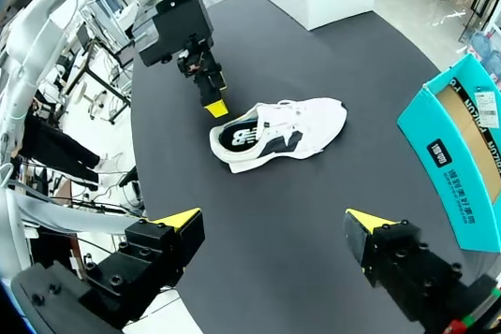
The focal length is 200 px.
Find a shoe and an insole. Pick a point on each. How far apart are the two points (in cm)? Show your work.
Shoe: pixel (288, 128), depth ≈ 36.8 cm
Insole: pixel (238, 137), depth ≈ 39.0 cm
Gap across the image ≈ 10.1 cm
Depth gap = 39.0 - 36.8 = 2.2 cm
Total distance = sqrt(gap across the image^2 + depth gap^2) = sqrt(10.1^2 + 2.2^2) = 10.3 cm
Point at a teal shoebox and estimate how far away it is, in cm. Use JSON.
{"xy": [434, 126], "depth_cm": 28.9}
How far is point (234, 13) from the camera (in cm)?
67.0
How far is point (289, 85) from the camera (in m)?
0.494
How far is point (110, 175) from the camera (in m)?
1.440
